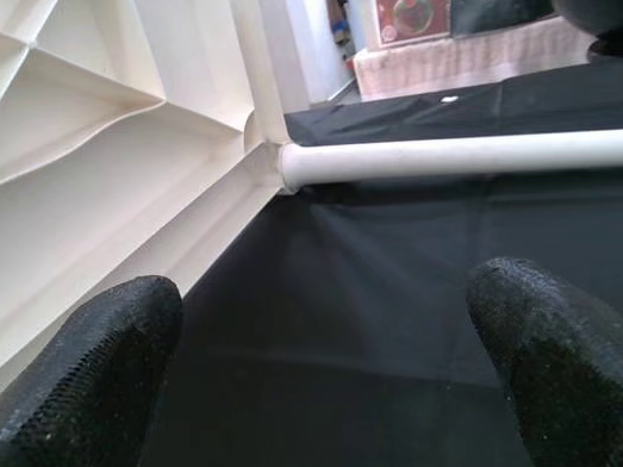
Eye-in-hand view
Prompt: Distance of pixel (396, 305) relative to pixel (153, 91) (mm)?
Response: ~198 millimetres

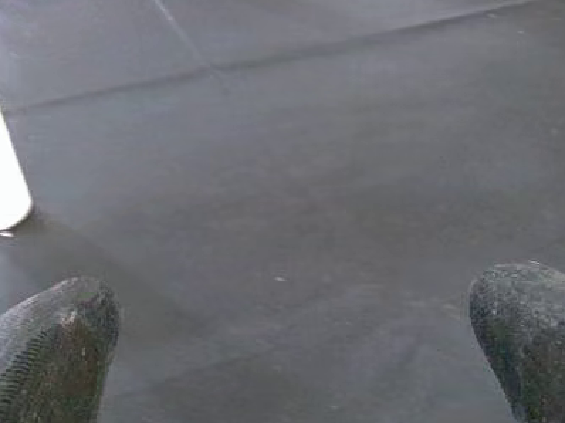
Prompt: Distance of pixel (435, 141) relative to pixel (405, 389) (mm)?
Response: ~161 millimetres

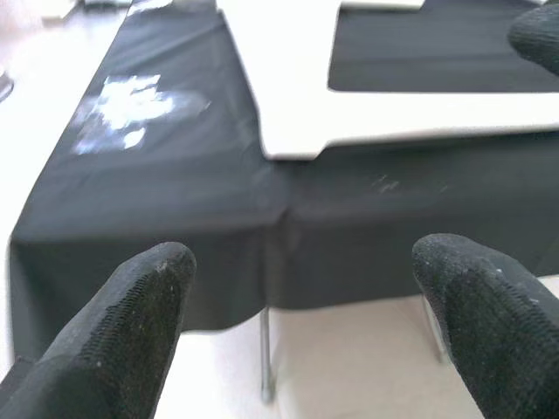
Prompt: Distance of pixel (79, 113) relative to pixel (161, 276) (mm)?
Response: ~325 millimetres

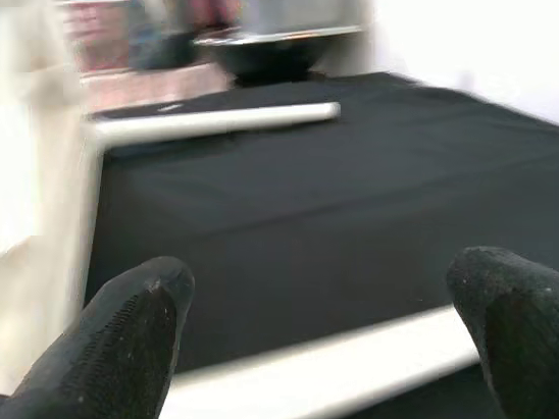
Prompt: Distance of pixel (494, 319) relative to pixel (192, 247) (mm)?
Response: ~356 millimetres

